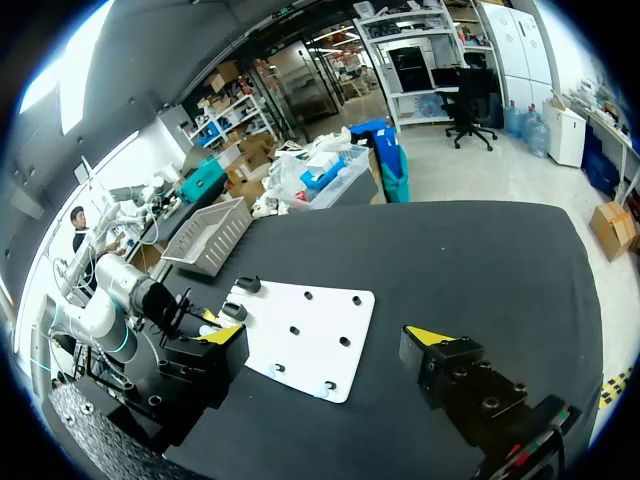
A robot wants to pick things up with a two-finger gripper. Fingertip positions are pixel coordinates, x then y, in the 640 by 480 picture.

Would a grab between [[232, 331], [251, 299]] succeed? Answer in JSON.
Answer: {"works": true}

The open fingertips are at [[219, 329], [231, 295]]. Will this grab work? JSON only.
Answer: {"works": false, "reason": "slips"}

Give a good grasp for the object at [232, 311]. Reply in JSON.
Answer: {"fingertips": [[233, 325], [244, 302]]}

